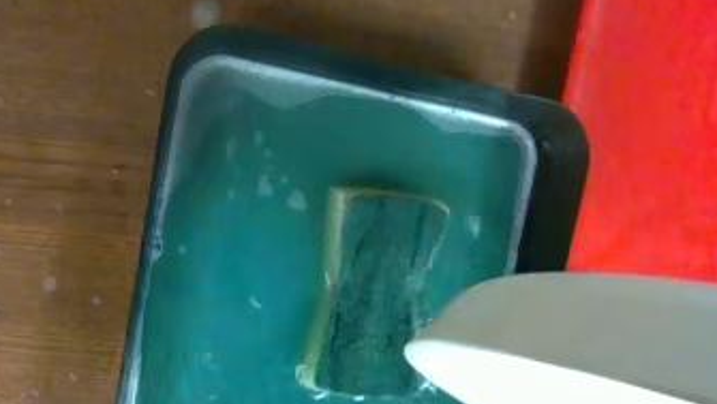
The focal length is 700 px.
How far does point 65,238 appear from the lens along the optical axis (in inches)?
11.63

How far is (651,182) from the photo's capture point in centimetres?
38.7

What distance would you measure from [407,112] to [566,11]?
10.2cm

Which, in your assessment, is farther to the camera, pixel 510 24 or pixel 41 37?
pixel 510 24

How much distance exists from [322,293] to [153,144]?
0.338 ft

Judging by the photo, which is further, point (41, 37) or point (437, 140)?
point (437, 140)

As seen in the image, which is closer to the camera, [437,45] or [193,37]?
[193,37]

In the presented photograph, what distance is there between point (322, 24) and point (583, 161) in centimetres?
13.5

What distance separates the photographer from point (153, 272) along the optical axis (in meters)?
0.30

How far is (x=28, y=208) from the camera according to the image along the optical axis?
290 millimetres

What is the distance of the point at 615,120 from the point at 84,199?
26.7 centimetres

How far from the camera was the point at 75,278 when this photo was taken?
0.974ft

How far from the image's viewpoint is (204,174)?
0.31m

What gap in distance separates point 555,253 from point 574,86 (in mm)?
89

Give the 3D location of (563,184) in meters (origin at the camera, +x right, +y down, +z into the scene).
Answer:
(0.094, -0.007, 0.342)

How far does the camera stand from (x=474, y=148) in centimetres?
34.4

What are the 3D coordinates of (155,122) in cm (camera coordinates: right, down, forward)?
(-9.2, -3.6, 30.7)

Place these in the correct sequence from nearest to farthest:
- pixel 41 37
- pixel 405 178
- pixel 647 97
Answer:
pixel 41 37 → pixel 405 178 → pixel 647 97

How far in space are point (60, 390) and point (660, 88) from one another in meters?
0.34

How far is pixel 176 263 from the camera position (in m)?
0.30

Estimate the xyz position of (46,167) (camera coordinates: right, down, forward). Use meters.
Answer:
(-0.137, -0.015, 0.293)

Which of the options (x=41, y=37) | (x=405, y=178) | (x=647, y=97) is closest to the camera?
(x=41, y=37)

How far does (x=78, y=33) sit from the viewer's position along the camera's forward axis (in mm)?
297
